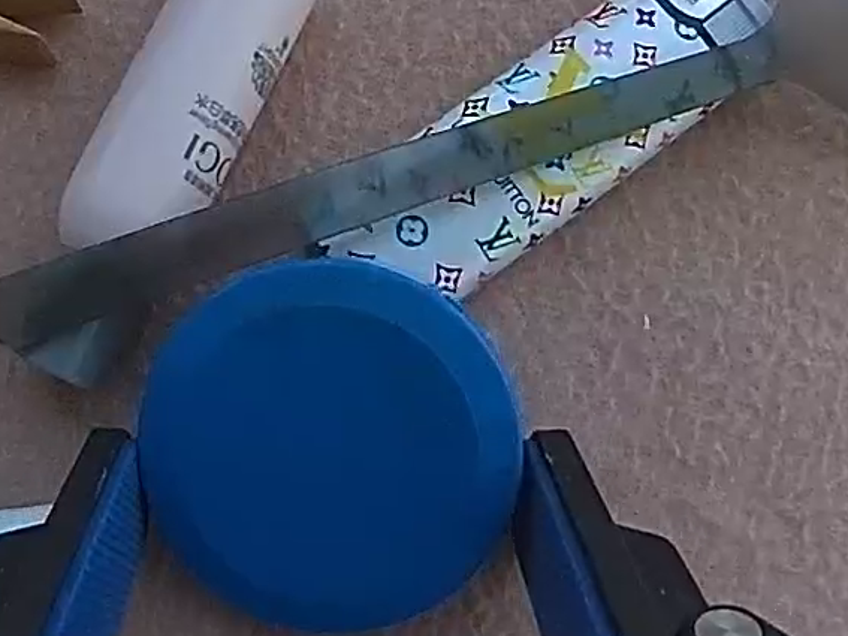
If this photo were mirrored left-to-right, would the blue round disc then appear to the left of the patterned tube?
no

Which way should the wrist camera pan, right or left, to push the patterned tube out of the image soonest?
left

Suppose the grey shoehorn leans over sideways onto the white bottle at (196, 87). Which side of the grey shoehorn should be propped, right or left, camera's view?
left

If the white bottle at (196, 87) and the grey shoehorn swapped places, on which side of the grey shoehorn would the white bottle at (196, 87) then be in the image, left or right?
right

